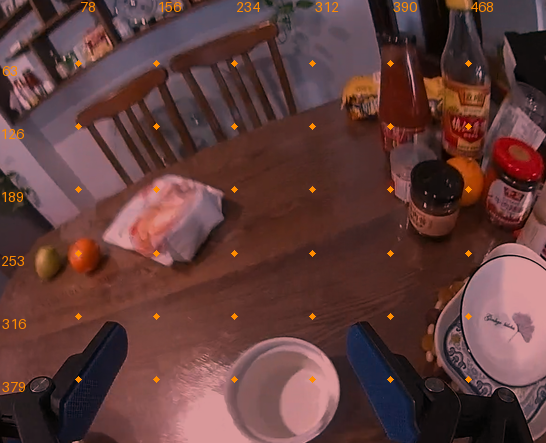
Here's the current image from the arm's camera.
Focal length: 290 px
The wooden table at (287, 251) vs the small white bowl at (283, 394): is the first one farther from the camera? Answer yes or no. yes
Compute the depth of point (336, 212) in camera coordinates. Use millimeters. Looks like 361 mm.
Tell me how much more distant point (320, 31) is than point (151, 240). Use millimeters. 773 mm.
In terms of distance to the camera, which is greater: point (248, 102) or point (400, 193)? The farther one is point (248, 102).
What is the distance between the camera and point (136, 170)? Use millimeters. Maybe 1286 mm.
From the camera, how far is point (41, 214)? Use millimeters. Estimated at 1226 mm.
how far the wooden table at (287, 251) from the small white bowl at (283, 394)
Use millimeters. 167 mm or so.
